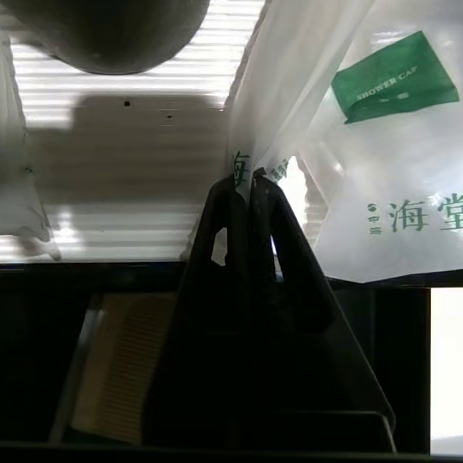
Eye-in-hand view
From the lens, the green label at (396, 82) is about 13.6 cm away.
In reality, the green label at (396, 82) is 2.1 cm wide.
